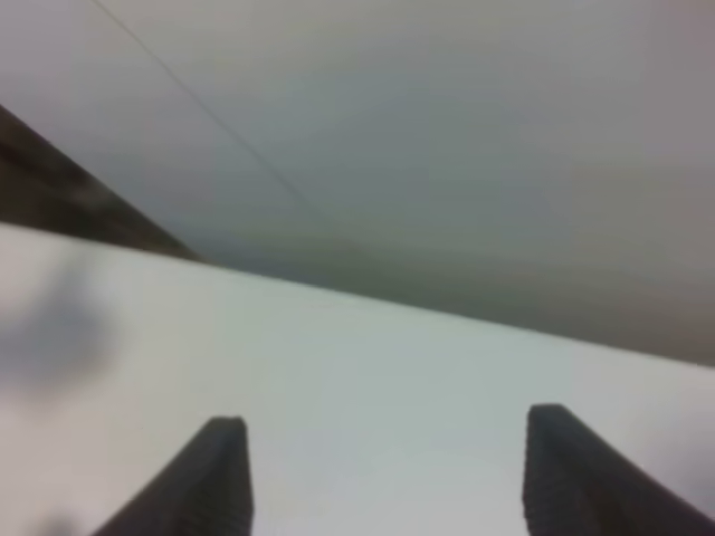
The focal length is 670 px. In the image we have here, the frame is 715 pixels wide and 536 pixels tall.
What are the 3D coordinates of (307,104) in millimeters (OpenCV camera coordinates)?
(-23, -79, 317)

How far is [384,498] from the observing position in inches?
9.49

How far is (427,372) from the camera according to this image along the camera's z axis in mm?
255

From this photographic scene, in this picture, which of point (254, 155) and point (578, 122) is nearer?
point (578, 122)

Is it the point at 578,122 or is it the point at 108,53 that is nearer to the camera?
the point at 578,122

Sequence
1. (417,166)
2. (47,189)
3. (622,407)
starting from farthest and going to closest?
(47,189) → (417,166) → (622,407)

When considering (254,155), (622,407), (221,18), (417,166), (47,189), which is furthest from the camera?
(47,189)

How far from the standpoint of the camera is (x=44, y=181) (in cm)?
96.6

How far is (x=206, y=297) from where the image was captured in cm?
37.0

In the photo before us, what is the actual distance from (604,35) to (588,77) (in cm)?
2.0

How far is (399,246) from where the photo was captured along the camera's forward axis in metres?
0.425

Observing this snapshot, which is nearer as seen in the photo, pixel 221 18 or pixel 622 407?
pixel 622 407

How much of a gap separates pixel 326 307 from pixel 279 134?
0.107 meters

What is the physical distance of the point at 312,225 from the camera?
0.456 metres

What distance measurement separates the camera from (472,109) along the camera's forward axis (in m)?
0.267

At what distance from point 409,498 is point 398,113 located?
158 millimetres

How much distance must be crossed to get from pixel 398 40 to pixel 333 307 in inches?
4.66

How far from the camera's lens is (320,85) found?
0.298 m

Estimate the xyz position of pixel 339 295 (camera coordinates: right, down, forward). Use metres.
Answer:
(-0.008, 0.010, 0.306)

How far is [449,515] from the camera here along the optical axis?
0.223 m

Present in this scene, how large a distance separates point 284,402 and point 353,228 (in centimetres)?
16.0

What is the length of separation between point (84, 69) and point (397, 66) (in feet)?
0.717

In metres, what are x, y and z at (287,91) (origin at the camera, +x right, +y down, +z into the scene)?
(-0.032, -0.085, 0.314)
